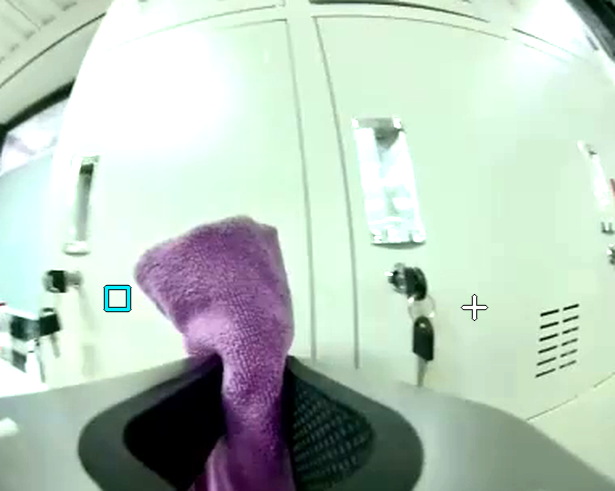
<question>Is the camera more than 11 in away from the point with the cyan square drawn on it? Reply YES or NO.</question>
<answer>NO</answer>
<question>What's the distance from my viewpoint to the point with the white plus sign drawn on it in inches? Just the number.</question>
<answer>6.9</answer>
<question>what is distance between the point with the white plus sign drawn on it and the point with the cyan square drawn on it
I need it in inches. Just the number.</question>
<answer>11.4</answer>
